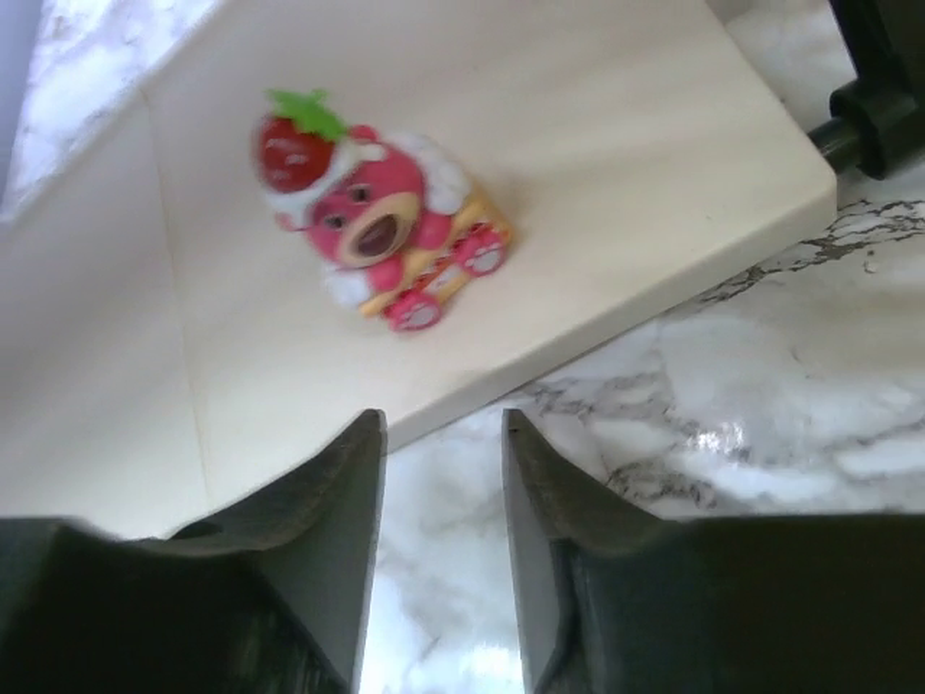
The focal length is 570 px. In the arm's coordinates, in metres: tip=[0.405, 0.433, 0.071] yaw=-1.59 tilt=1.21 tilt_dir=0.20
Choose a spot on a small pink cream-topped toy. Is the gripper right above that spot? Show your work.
Small pink cream-topped toy: pixel (402, 227)
Spot straight below the gripper: (486, 434)
Offset right in the picture ~ -0.001 m
Offset up in the picture ~ 0.050 m
Picture right, in the arm's axes = (cos(yaw), sin(yaw)) = (cos(-1.59), sin(-1.59)) = (-0.019, -1.000)
Picture up, in the arm's axes = (-sin(yaw), cos(yaw)) = (1.000, -0.019)
Move = offset right * picture right + offset up * picture up = -0.001 * (-0.019, -1.000) + 0.050 * (1.000, -0.019) = (0.050, 0.000) m
New position = tip + move = (0.405, 0.433) + (0.050, 0.000) = (0.455, 0.433) m
Length of the move = sqrt(0.050**2 + 0.000**2) = 0.050 m
Lined up (within 0.02 m)? 0.050 >= 0.02, so no
